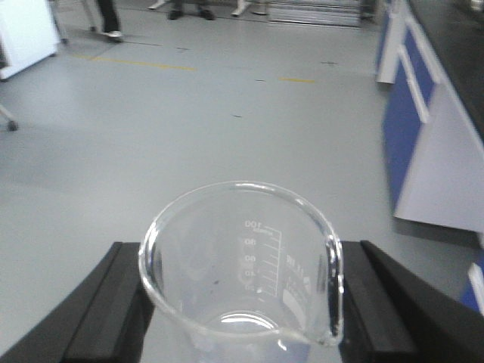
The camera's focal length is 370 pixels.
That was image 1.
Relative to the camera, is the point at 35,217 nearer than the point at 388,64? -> Yes.
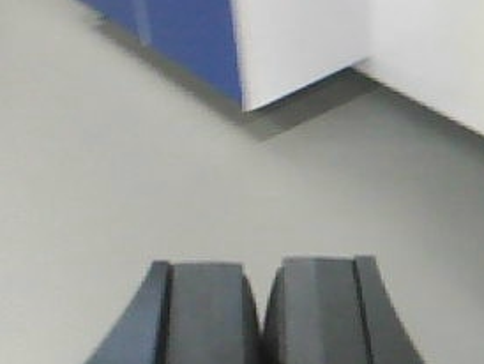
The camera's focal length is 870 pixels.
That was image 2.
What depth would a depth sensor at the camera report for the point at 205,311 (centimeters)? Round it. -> 11 centimeters.
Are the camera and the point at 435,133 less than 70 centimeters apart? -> No.
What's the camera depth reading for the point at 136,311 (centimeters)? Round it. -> 10 centimeters.
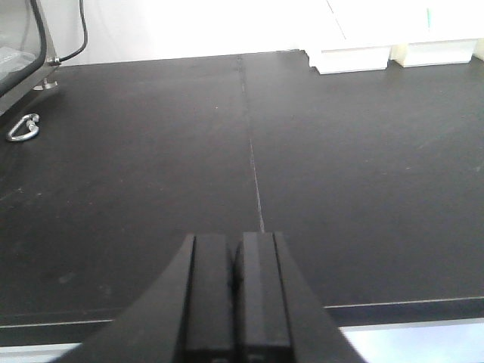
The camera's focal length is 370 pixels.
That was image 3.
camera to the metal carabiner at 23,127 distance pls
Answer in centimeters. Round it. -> 60 centimeters.
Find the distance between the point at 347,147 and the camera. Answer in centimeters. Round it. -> 47 centimeters.
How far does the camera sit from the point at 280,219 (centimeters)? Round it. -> 37 centimeters.
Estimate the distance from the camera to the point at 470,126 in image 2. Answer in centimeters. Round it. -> 172 centimeters.
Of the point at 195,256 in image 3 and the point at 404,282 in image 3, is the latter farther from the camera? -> Yes.
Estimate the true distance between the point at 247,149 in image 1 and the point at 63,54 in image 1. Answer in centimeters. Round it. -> 213 centimeters.
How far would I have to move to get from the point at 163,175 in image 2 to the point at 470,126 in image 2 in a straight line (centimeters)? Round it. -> 61 centimeters.
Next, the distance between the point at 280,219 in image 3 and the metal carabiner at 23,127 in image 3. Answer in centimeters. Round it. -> 46 centimeters.
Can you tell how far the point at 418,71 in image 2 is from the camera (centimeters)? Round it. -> 178 centimeters.
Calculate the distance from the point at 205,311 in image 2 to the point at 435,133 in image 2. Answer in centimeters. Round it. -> 168 centimeters.
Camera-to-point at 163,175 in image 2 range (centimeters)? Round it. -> 170 centimeters.
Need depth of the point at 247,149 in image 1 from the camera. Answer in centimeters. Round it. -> 207 centimeters.
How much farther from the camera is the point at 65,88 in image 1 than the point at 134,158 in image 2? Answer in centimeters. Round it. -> 93 centimeters.
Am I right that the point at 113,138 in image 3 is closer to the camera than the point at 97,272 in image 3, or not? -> No.
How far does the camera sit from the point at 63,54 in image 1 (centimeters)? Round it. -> 324 centimeters.
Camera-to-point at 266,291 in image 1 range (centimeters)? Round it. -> 14 centimeters.
